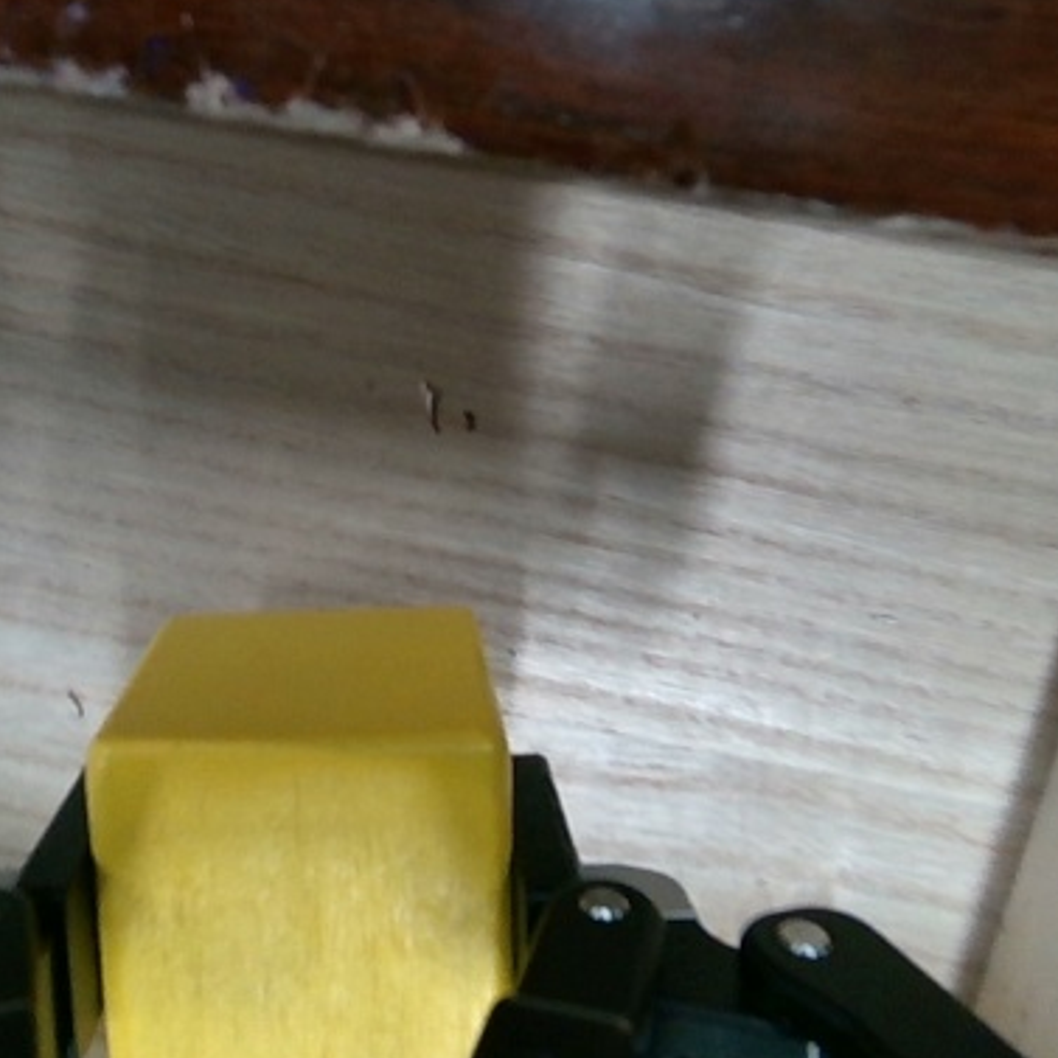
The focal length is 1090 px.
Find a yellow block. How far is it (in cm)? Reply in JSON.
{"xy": [298, 770], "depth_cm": 12.7}
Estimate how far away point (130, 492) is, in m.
0.176
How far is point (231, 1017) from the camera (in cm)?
13.0
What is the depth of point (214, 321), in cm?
17.1
